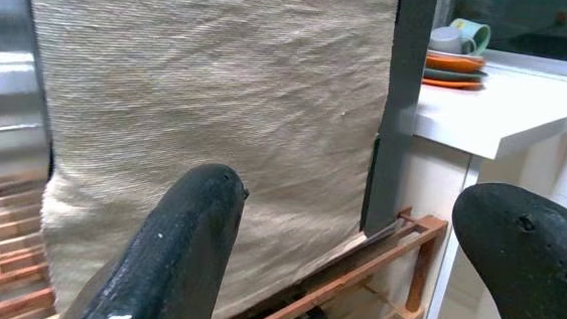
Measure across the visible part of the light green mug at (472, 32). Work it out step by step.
Physical span ~ 5.8 cm
Opposite edges: (464, 39), (484, 24)
Span in pixels = sqrt((484 - 464)**2 + (39 - 24)**2) = 25 px
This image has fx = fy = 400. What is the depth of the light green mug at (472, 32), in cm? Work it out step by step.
Depth = focal length * physical span / span in pixels = 400 * 5.8 / 25 = 92.8 cm
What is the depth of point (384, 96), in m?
0.428
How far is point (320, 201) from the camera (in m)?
0.413
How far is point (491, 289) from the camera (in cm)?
8.9
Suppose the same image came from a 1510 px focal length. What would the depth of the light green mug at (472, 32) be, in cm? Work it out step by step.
Depth = focal length * physical span / span in pixels = 1510 * 5.8 / 25 = 350.3 cm
